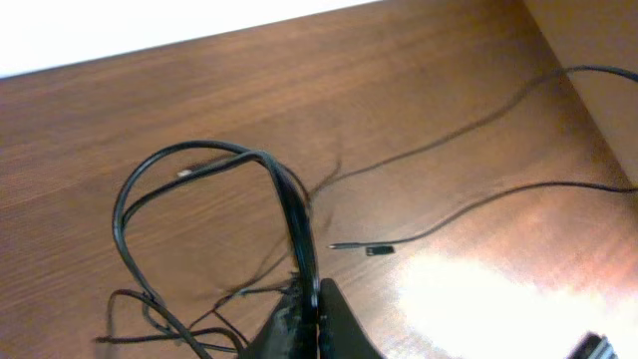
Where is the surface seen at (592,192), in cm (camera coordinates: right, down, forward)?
(59.7, 2.8, 70.0)

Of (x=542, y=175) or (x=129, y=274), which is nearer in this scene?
(x=129, y=274)

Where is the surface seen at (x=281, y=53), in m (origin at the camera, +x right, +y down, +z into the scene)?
(-0.061, -0.203, 0.518)

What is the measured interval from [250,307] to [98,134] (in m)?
0.287

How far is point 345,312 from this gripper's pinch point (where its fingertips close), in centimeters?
2.4

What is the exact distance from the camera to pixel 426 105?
59.7 centimetres

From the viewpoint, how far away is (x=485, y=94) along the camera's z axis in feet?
2.171

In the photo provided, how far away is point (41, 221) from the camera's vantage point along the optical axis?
0.356 m

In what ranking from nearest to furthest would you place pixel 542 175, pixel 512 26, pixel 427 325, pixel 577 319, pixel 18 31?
1. pixel 18 31
2. pixel 427 325
3. pixel 577 319
4. pixel 542 175
5. pixel 512 26

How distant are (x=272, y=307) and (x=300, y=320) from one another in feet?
1.231

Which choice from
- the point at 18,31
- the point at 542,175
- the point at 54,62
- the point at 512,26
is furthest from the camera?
the point at 512,26

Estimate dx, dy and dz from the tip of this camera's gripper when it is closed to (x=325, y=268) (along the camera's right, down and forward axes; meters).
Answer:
(0.009, 0.090, 0.357)

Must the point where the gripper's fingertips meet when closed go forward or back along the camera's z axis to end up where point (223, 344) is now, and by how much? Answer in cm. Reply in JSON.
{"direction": "forward", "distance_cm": 29.1}

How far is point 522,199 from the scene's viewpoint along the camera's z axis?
62.2cm

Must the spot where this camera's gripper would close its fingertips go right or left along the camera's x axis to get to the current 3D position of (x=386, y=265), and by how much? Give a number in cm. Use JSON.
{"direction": "right", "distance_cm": 10.0}

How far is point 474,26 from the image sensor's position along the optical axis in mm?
707

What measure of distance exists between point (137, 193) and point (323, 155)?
258 mm

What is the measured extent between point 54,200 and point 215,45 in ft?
0.964

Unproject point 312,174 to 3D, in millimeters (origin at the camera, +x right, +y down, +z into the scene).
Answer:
(-11, -9, 483)

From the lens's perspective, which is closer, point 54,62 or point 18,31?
point 18,31

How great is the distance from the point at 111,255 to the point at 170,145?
0.151 metres

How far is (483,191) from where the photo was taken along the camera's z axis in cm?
59.1

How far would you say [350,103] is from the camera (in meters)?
0.540

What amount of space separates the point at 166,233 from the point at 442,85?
1.782ft

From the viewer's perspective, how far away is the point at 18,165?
0.362m

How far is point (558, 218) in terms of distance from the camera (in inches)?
25.30

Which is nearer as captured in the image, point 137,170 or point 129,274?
point 129,274
